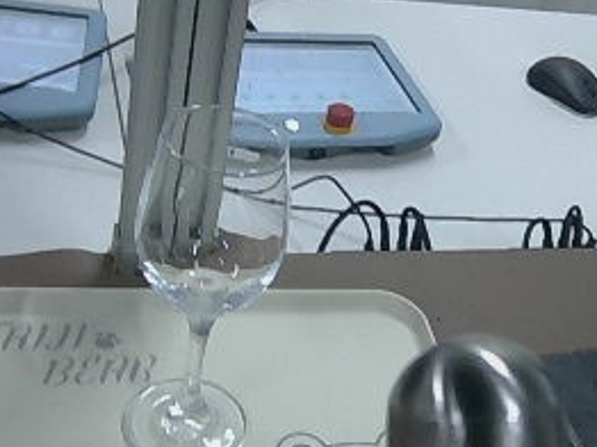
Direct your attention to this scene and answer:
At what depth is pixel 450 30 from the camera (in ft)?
4.842

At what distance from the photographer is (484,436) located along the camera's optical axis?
0.124 m

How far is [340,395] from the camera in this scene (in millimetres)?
683

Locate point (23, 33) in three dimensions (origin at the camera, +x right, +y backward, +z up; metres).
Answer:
(-0.312, -1.247, 0.218)

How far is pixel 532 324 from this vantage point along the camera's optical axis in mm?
773

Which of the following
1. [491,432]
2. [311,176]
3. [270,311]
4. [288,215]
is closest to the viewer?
[491,432]

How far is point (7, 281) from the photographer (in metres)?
0.741

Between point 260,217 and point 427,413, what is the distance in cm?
40.6

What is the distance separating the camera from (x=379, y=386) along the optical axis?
2.278 feet

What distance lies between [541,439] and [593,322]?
68.8cm

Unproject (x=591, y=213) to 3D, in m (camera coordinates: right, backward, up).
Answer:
(0.313, -1.110, 0.011)

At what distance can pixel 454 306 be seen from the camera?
78.0cm

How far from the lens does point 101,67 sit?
3.970 feet

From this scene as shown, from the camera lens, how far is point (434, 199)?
1.092 meters

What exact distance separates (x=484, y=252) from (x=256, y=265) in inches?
13.79

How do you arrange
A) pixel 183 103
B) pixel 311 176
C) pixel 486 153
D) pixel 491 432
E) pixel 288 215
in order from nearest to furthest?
pixel 491 432 → pixel 288 215 → pixel 183 103 → pixel 311 176 → pixel 486 153

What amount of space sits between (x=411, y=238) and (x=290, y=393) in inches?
13.56

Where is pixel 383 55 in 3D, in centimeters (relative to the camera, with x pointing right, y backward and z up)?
(10.6, -131.3, 20.9)

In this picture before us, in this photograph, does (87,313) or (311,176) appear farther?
(311,176)

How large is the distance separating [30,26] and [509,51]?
0.629 meters

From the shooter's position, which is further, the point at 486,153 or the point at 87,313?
the point at 486,153

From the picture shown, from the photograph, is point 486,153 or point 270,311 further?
point 486,153

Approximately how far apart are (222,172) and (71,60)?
2.361 ft
